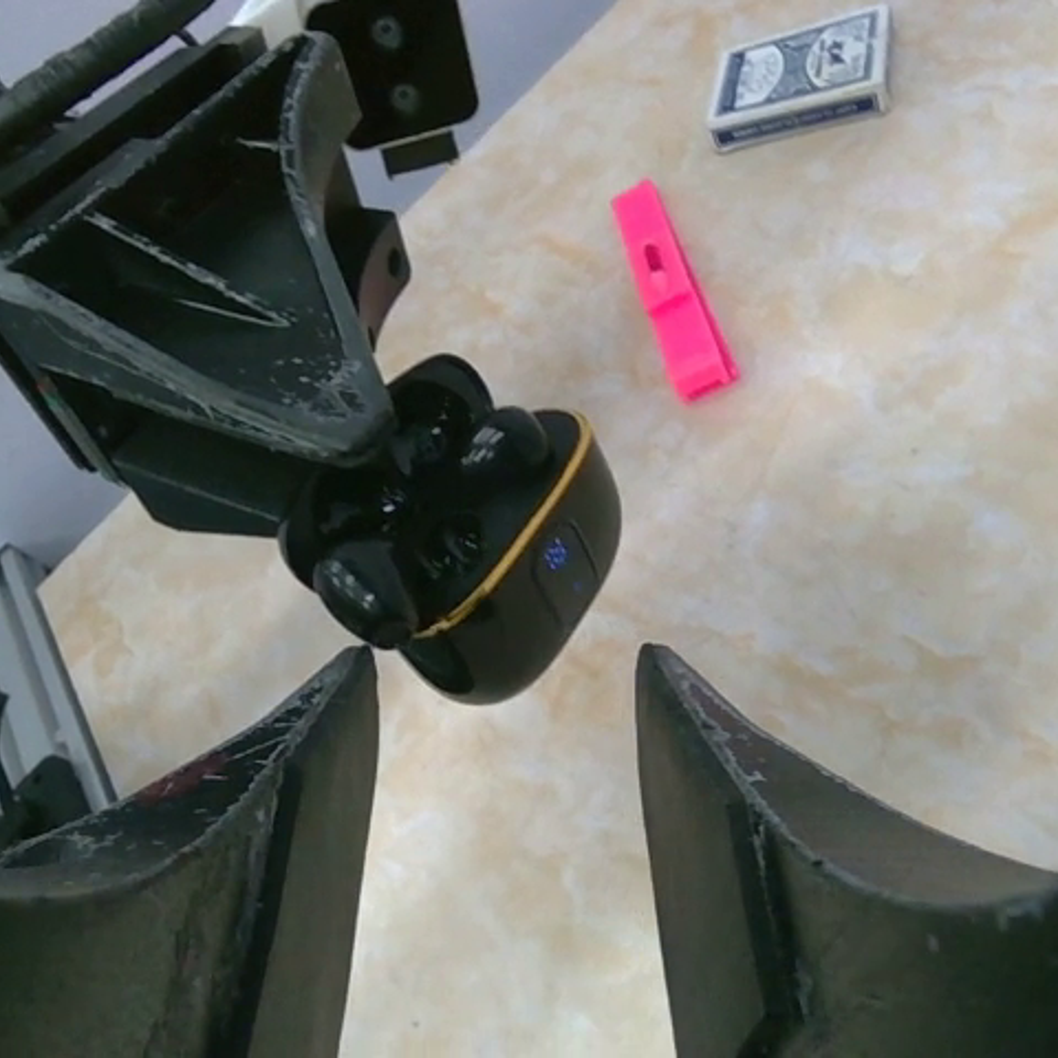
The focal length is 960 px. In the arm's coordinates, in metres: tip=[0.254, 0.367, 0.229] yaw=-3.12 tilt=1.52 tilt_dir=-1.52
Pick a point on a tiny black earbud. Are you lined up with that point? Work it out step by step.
Tiny black earbud: pixel (360, 585)
Where the gripper would land if lowered vertically: (818, 961)
Gap right in the picture ~ -0.020 m
Gap up in the picture ~ 0.012 m
Picture right, in the arm's axes = (cos(yaw), sin(yaw)) = (cos(-3.12), sin(-3.12)) = (-1.000, -0.022)
Picture up, in the arm's axes = (-sin(yaw), cos(yaw)) = (0.022, -1.000)
Move = gap right * picture right + gap up * picture up = -0.020 * (-1.000, -0.022) + 0.012 * (0.022, -1.000) = (0.020, -0.012) m
New position = tip + move = (0.254, 0.367) + (0.020, -0.012) = (0.274, 0.355) m
Length of the move = sqrt(0.020**2 + (-0.012)**2) = 0.023 m
Lined up (within 0.02 m)? 0.023 >= 0.02, so no
